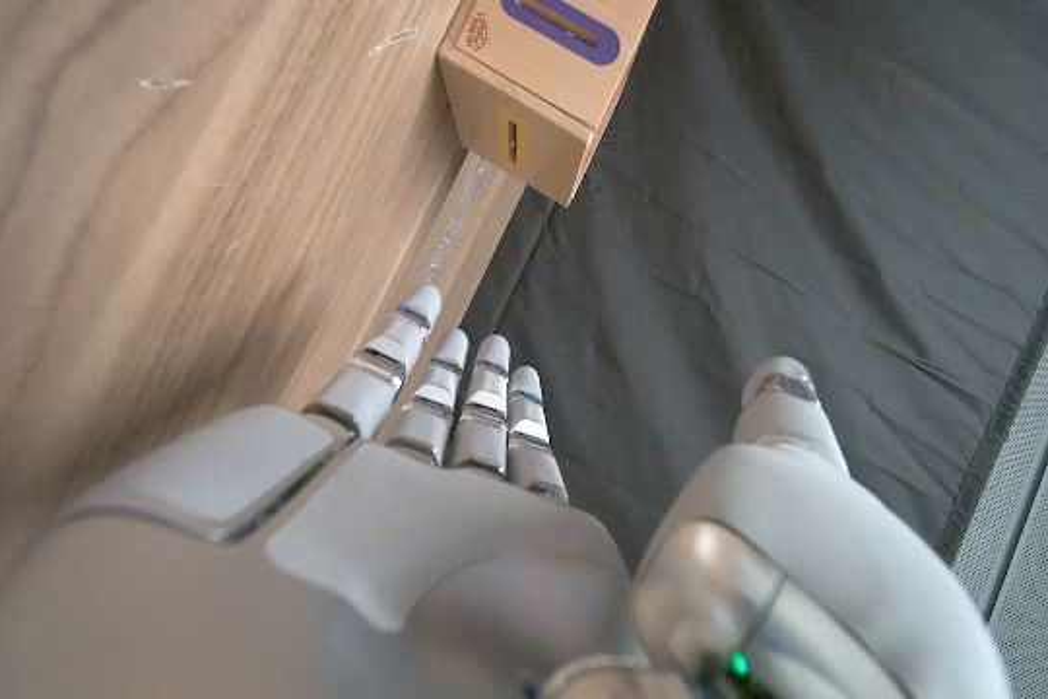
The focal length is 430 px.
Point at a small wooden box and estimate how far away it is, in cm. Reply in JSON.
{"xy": [540, 72], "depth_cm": 22.6}
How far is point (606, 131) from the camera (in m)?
0.674
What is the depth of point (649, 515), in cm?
66.6
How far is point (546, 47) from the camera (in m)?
0.226
